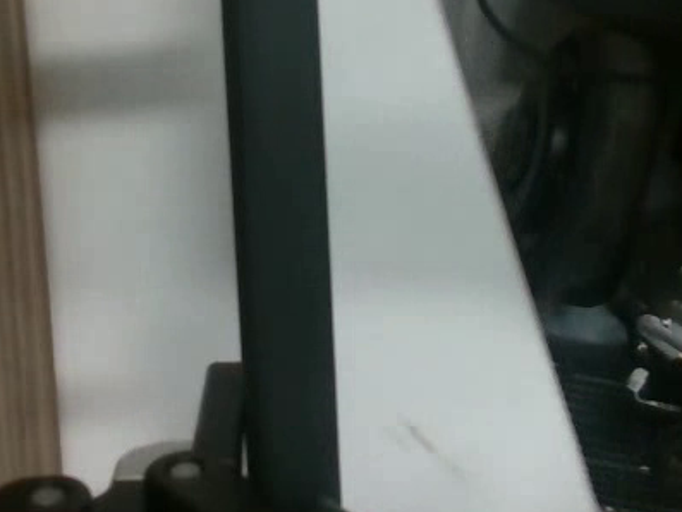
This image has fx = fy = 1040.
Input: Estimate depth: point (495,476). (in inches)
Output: Roughly 10.1 in
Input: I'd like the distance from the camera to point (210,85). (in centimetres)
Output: Roughly 23.5 cm
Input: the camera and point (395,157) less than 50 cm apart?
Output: Yes
